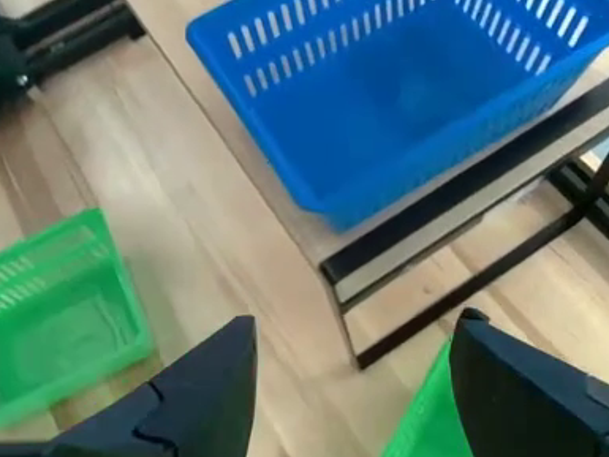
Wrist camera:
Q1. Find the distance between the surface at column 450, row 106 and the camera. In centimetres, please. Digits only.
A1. 26.6

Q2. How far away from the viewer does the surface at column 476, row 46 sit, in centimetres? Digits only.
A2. 27.8

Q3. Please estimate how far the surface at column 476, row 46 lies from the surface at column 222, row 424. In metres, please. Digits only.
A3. 0.261

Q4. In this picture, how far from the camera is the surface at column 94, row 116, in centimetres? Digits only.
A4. 49.6

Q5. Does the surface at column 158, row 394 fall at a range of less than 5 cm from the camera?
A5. no

